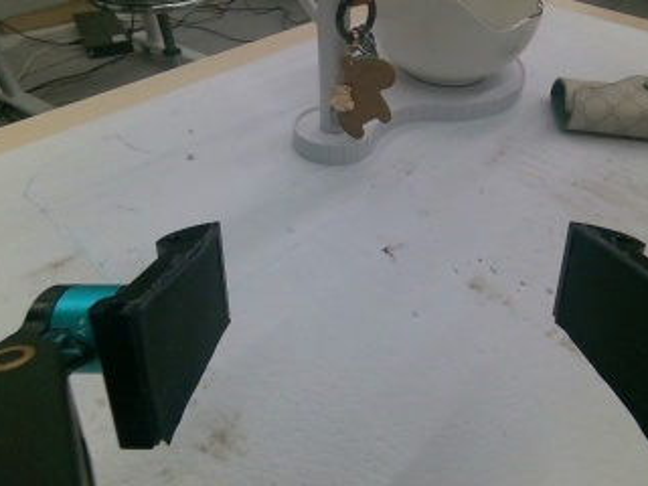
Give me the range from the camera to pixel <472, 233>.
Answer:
roughly 25.5 centimetres
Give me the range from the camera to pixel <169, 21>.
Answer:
roughly 116.8 centimetres
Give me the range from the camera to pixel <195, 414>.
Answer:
roughly 18.0 centimetres
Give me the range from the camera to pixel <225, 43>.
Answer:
roughly 203.4 centimetres
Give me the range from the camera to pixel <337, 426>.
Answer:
roughly 17.6 centimetres
